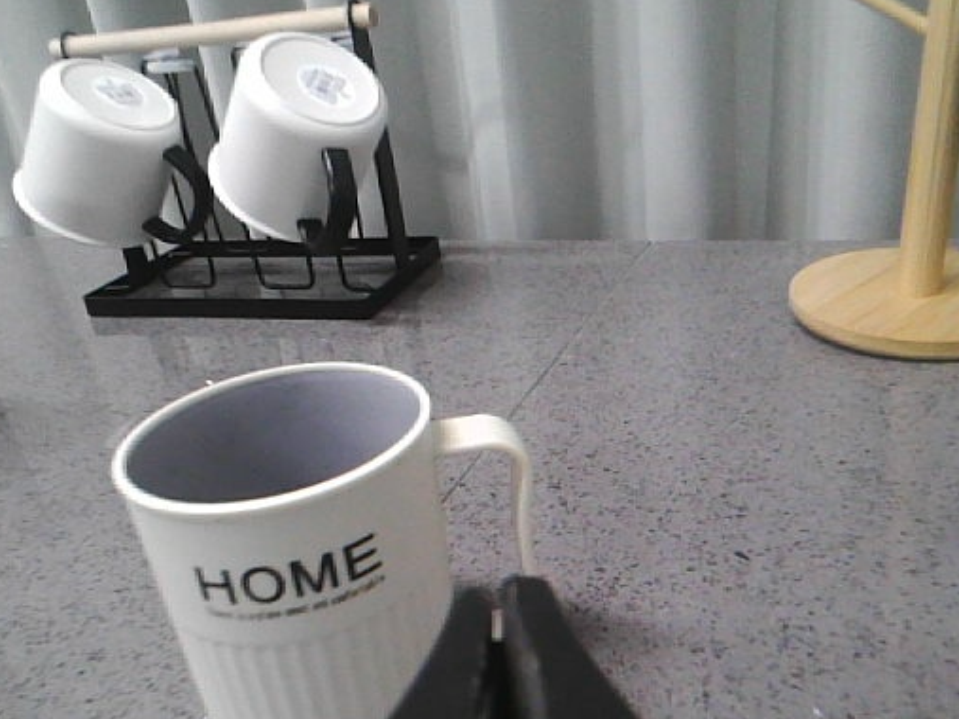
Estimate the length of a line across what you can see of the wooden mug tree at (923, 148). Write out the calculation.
True size ≈ 15.8 cm
Edges: (923, 16), (923, 358)
Size in the image = 358 − 16 = 342 px
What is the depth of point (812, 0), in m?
0.607
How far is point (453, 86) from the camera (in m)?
0.711
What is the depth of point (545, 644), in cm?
9.5
